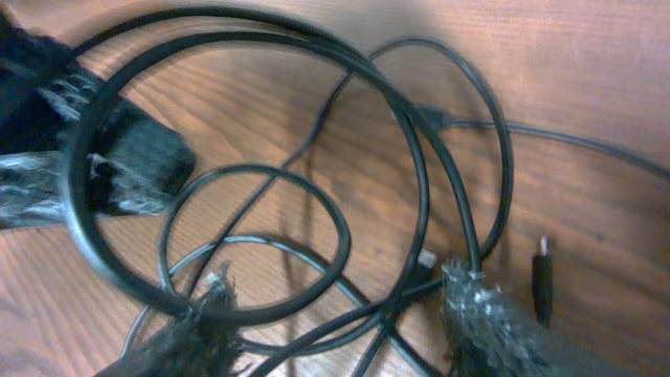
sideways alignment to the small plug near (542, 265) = right 10 cm
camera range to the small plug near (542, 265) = 15 cm
